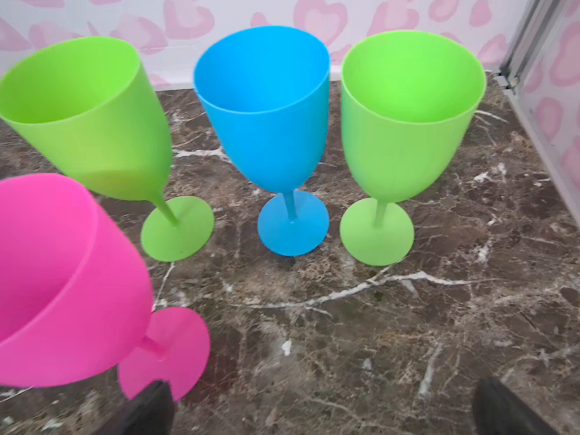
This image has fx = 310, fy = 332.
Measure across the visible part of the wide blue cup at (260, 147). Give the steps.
True size ≈ 17.9 cm
Edge pixels: (260, 238), (262, 26)
Size in pixels = √((262 - 260)² + (238 - 26)²) = 212 px
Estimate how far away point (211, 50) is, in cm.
20.1
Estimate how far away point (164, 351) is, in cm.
26.0
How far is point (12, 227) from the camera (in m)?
0.16
